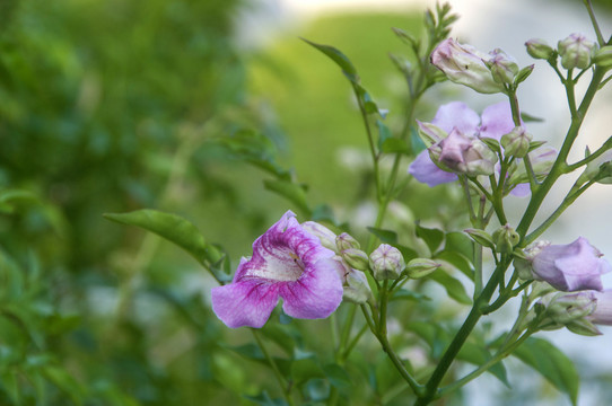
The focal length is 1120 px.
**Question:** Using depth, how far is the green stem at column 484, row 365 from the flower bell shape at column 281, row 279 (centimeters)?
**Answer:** 10.4

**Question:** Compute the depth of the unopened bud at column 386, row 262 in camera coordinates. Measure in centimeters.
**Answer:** 50.6

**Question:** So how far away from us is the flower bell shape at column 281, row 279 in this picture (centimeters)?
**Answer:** 54.0

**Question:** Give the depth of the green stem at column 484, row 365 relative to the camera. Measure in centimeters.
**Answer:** 52.4

